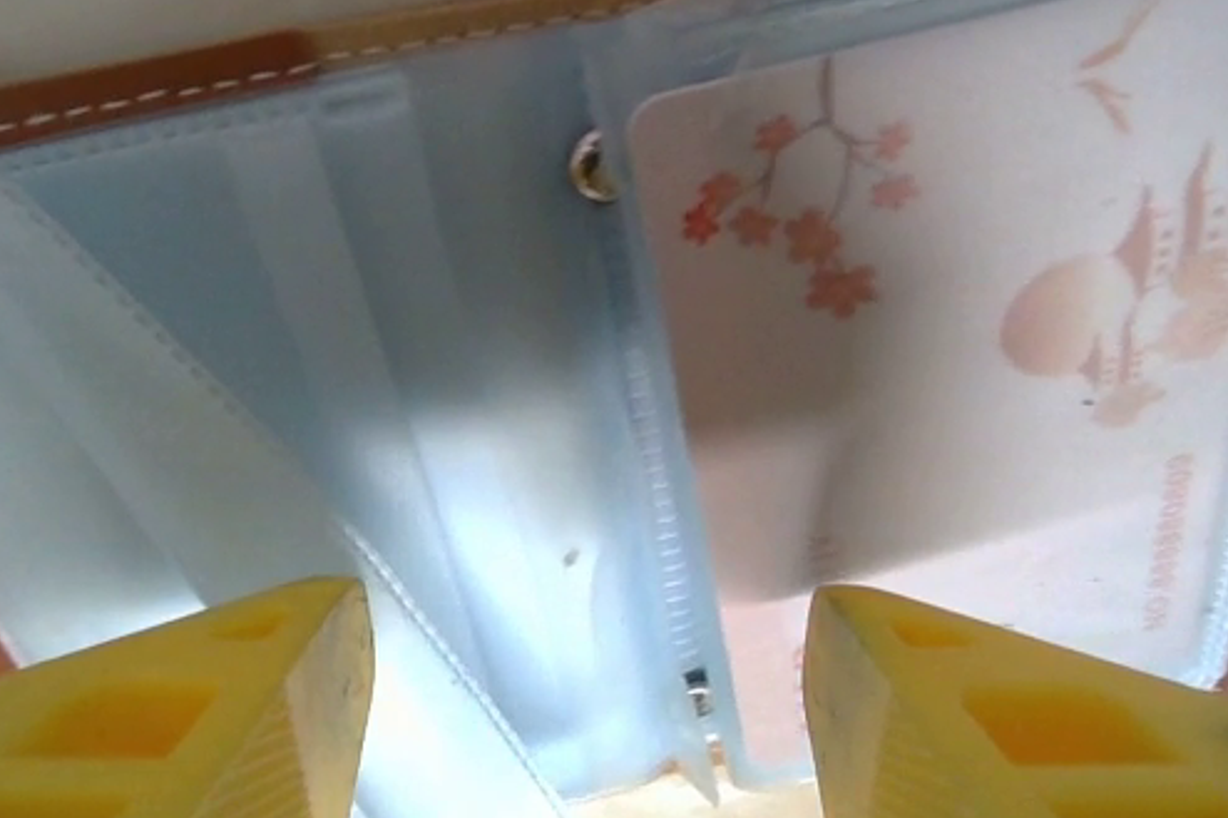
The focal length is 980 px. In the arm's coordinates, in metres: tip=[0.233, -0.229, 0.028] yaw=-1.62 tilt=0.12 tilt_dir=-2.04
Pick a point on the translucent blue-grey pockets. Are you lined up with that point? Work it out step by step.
Translucent blue-grey pockets: at (299, 317)
Where the gripper would land: (578, 553)
Error right in the image ≈ -0.024 m
Error up in the image ≈ 0.030 m
Image right, in the arm's axes = (cos(yaw), sin(yaw)) = (cos(-1.62), sin(-1.62)) = (-0.049, -0.999)
Image up, in the arm's axes = (-sin(yaw), cos(yaw)) = (0.999, -0.049)
Move = error right × image right + error up × image up = -0.024 × (-0.049, -0.999) + 0.030 × (0.999, -0.049) = (0.031, 0.023) m
New position = tip + move = (0.233, -0.229) + (0.031, 0.023) = (0.264, -0.206) m
Length of the move = √(0.031² + 0.023²) = 0.039 m
Lined up (within 0.02 m)? 0.039 ≥ 0.02, so no
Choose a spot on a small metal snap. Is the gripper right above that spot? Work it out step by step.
Small metal snap: at (592, 165)
Where the gripper would land: (578, 553)
Error right in the image ≈ 0.002 m
Error up in the image ≈ 0.043 m
Image right, in the arm's axes = (cos(yaw), sin(yaw)) = (cos(-1.62), sin(-1.62)) = (-0.049, -0.999)
Image up, in the arm's axes = (-sin(yaw), cos(yaw)) = (0.999, -0.049)
Move = error right × image right + error up × image up = 0.002 × (-0.049, -0.999) + 0.043 × (0.999, -0.049) = (0.043, -0.004) m
New position = tip + move = (0.233, -0.229) + (0.043, -0.004) = (0.276, -0.233) m
Length of the move = √(0.043² + (-0.004)²) = 0.043 m
Lined up (within 0.02 m)? 0.043 ≥ 0.02, so no
